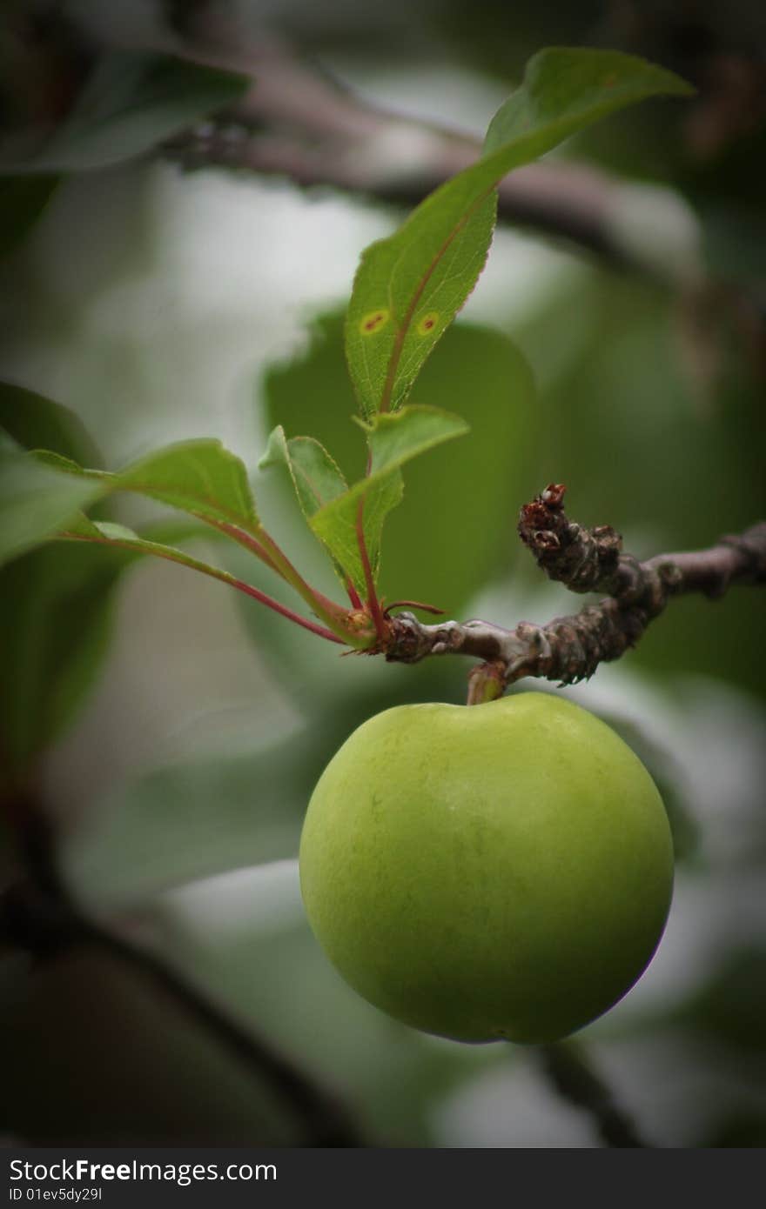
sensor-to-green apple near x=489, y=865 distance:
197 mm
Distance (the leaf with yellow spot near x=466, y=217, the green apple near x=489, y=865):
91 mm
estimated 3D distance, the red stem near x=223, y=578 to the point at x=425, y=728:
38 mm
